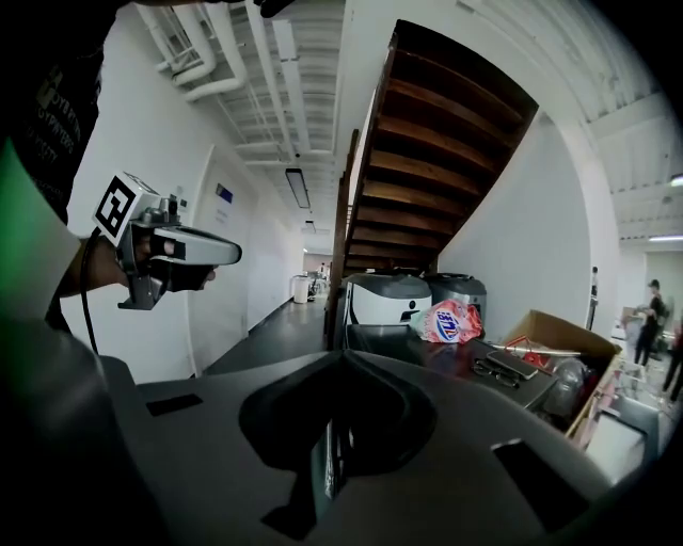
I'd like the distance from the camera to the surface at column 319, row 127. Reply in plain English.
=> Roughly 4.5 ft from the viewpoint.
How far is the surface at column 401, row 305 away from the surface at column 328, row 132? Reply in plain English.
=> approx 6.3 ft
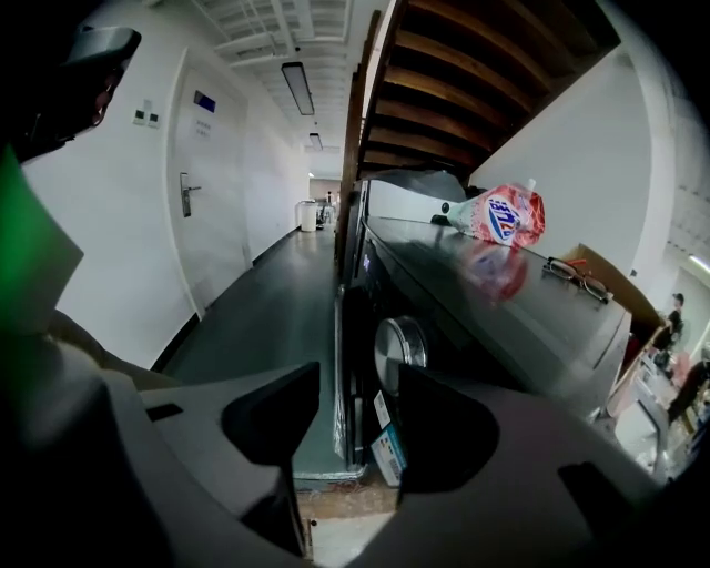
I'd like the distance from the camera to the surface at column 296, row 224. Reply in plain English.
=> Roughly 14.3 ft from the viewpoint.
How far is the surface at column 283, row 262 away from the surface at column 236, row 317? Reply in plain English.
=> approx 4.3 ft
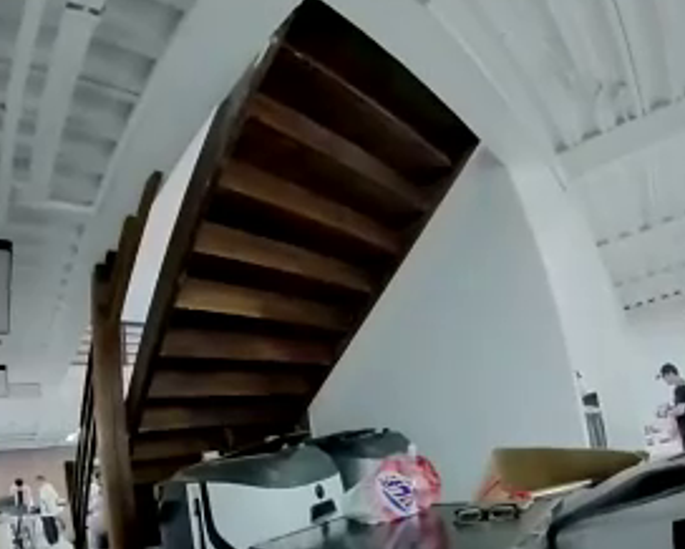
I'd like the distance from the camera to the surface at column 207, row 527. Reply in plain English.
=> Roughly 3.3 ft from the viewpoint.
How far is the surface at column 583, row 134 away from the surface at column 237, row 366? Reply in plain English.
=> approx 8.6 ft
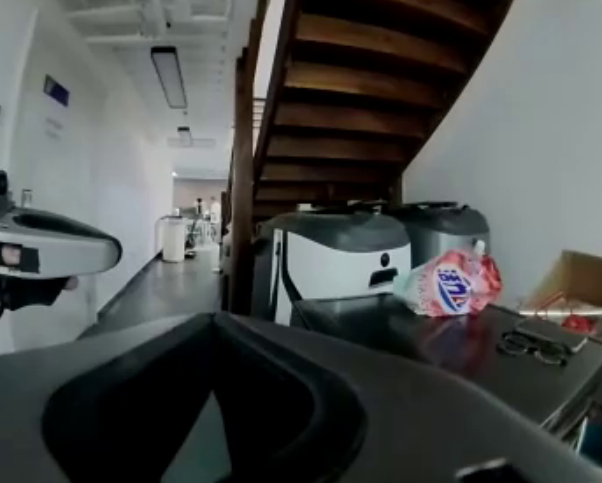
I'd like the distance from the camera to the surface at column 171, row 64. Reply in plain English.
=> Roughly 5.4 ft from the viewpoint.
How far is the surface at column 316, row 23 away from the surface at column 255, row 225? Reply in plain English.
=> approx 5.3 ft
